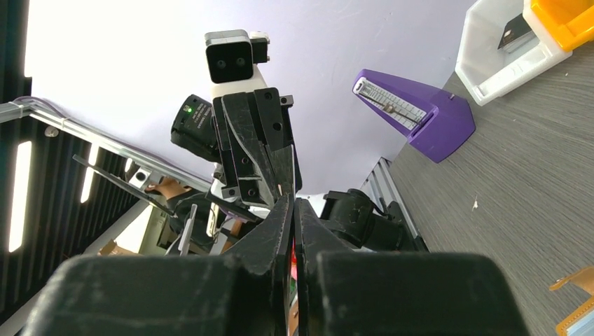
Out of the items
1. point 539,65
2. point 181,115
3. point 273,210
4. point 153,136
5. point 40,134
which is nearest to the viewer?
point 273,210

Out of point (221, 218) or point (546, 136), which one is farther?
point (221, 218)

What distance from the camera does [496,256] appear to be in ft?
1.124

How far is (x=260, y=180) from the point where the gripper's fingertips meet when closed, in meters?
0.118

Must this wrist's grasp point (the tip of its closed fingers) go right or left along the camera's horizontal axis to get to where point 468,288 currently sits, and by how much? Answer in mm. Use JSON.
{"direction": "right", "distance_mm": 21}

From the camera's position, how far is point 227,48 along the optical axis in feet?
0.886

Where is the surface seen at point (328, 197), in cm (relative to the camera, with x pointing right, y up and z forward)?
(5.2, -4.8, 52.4)

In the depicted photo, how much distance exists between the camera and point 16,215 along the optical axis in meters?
2.765

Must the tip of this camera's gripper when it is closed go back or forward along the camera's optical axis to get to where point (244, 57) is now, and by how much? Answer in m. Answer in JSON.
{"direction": "forward", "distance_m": 0.132}

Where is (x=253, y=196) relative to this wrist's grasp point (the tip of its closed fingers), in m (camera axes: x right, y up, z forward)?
(-0.039, -0.008, 0.128)

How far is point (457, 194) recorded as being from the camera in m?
0.455

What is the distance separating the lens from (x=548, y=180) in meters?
0.324

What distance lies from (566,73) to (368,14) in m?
0.414

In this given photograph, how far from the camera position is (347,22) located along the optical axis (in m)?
0.675

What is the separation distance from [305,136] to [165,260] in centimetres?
77.9

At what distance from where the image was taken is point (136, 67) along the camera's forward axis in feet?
2.454

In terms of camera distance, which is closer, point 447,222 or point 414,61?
point 447,222

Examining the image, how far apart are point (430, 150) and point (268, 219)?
19.11 inches

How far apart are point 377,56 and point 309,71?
0.162 m

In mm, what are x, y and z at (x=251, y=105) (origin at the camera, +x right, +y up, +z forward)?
(-43, 58, 275)

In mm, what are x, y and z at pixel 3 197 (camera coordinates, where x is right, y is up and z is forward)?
(-2558, -241, 2599)

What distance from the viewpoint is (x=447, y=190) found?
1.587 feet

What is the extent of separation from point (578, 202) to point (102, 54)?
0.933 metres

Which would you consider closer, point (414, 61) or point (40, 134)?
point (414, 61)

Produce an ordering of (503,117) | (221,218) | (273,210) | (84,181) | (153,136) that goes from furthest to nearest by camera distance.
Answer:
(84,181) → (221,218) → (153,136) → (503,117) → (273,210)

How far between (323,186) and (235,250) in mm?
789

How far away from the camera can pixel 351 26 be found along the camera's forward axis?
2.223 feet
